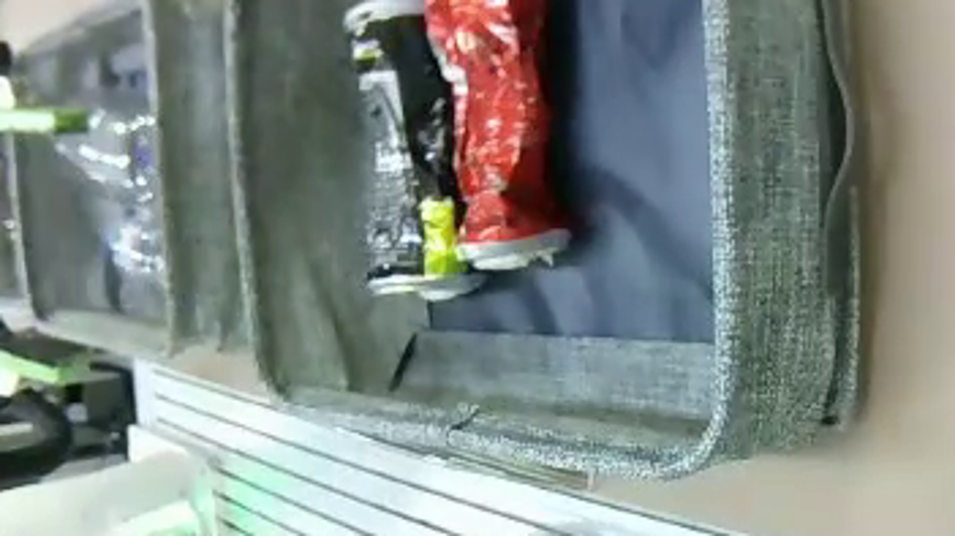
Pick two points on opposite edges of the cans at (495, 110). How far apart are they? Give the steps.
Actual span ≈ 4.3 cm
Edges: (451, 114), (552, 106)
Apparent span = √((552 − 451)² + (114 − 106)²) = 101 px
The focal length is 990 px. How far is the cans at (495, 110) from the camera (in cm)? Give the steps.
Depth = focal length × actual span ÷ apparent span = 990 × 4.3 ÷ 101 = 42.1 cm
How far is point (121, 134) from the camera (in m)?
0.705
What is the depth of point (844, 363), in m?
0.329
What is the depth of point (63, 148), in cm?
69.1
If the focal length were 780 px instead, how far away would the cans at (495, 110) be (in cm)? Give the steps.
Depth = focal length × actual span ÷ apparent span = 780 × 4.3 ÷ 101 = 33.2 cm
